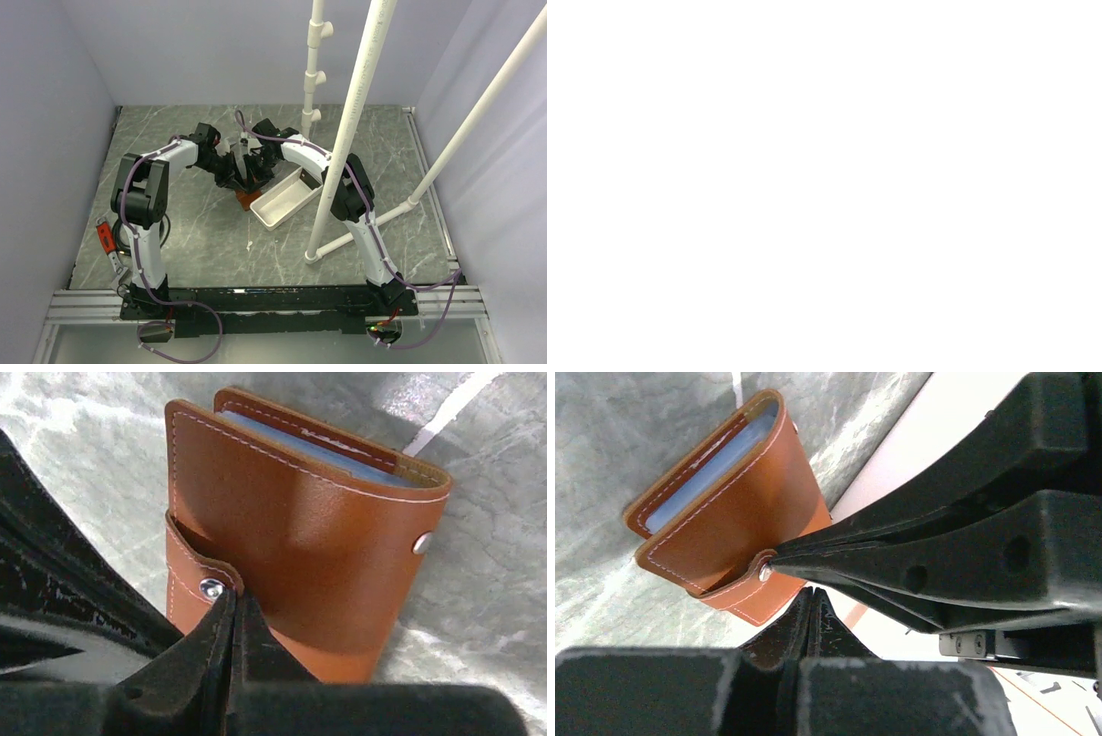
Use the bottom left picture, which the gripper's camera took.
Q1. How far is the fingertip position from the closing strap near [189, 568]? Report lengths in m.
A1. 0.019 m

